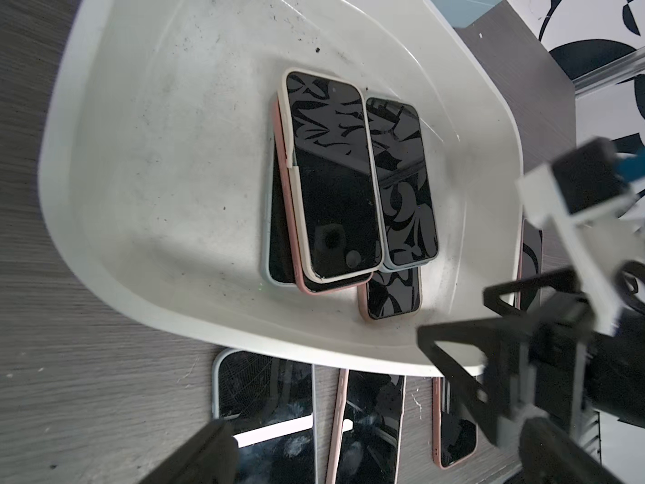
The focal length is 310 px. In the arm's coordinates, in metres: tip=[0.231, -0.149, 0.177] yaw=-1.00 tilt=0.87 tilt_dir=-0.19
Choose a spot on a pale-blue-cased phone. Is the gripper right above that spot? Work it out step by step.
Pale-blue-cased phone: pixel (402, 184)
Where the gripper would land: (228, 363)
Offset right in the image ≈ 0.136 m
Offset up in the image ≈ 0.143 m
Image right, in the arm's axes = (cos(yaw), sin(yaw)) = (cos(-1.00), sin(-1.00)) = (0.540, -0.841)
Image up, in the arm's axes = (-sin(yaw), cos(yaw)) = (0.841, 0.540)
Move = offset right · image right + offset up · image up = 0.136 · (0.540, -0.841) + 0.143 · (0.841, 0.540) = (0.194, -0.037) m
New position = tip + move = (0.231, -0.149) + (0.194, -0.037) = (0.425, -0.186) m
Length of the move = √(0.194² + (-0.037)²) = 0.197 m
Lined up (within 0.02 m)? 0.197 ≥ 0.02, so no
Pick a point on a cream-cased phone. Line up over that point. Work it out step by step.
Cream-cased phone: pixel (328, 175)
Where the gripper would land: (228, 363)
Offset right in the image ≈ 0.057 m
Offset up in the image ≈ 0.132 m
Image right, in the arm's axes = (cos(yaw), sin(yaw)) = (cos(-1.00), sin(-1.00)) = (0.540, -0.841)
Image up, in the arm's axes = (-sin(yaw), cos(yaw)) = (0.841, 0.540)
Move = offset right · image right + offset up · image up = 0.057 · (0.540, -0.841) + 0.132 · (0.841, 0.540) = (0.142, 0.023) m
New position = tip + move = (0.231, -0.149) + (0.142, 0.023) = (0.373, -0.126) m
Length of the move = √(0.142² + 0.023²) = 0.144 m
Lined up before moving (within 0.02 m)? 0.144 ≥ 0.02, so no
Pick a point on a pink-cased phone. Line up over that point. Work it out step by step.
Pink-cased phone: pixel (393, 294)
Where the gripper would land: (228, 363)
Offset right in the image ≈ 0.146 m
Offset up in the image ≈ 0.048 m
Image right, in the arm's axes = (cos(yaw), sin(yaw)) = (cos(-1.00), sin(-1.00)) = (0.540, -0.841)
Image up, in the arm's axes = (-sin(yaw), cos(yaw)) = (0.841, 0.540)
Move = offset right · image right + offset up · image up = 0.146 · (0.540, -0.841) + 0.048 · (0.841, 0.540) = (0.119, -0.097) m
New position = tip + move = (0.231, -0.149) + (0.119, -0.097) = (0.350, -0.246) m
Length of the move = √(0.119² + (-0.097)²) = 0.154 m
Lined up before moving (within 0.02 m)? 0.154 ≥ 0.02, so no
